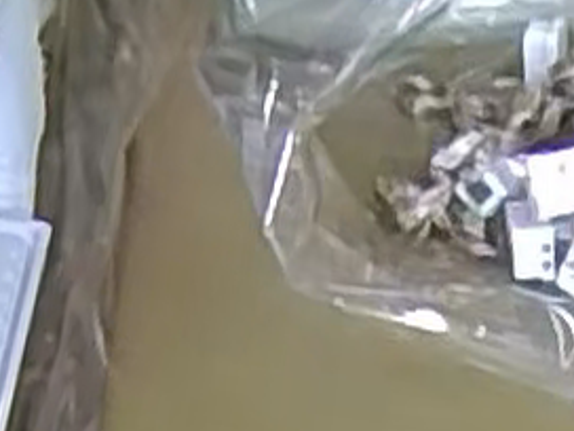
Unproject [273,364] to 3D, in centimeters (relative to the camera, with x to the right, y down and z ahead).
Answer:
(-0.4, 4.5, 47.7)

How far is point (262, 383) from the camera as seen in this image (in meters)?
0.472

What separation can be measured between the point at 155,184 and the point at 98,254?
0.036 m

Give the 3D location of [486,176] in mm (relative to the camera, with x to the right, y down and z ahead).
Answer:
(64, -12, 501)

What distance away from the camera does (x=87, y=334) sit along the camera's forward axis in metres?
0.523

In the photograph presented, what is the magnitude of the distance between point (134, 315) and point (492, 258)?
11.6cm

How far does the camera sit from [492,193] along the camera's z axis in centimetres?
50.5

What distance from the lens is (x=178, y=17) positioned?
0.628 m

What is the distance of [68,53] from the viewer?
67.1 centimetres

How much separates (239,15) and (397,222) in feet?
0.454

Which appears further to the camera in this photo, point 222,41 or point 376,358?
point 222,41

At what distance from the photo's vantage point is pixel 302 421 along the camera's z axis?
0.456 meters

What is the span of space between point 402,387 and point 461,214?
7.0cm

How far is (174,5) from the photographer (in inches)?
24.93

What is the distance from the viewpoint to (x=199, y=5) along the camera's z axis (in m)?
0.626

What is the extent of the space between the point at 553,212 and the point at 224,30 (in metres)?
0.157

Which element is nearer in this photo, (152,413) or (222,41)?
(152,413)

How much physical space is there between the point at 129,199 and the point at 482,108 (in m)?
0.126

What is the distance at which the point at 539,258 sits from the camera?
48.8 centimetres

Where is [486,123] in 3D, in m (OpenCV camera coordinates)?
(0.069, -0.032, 0.546)
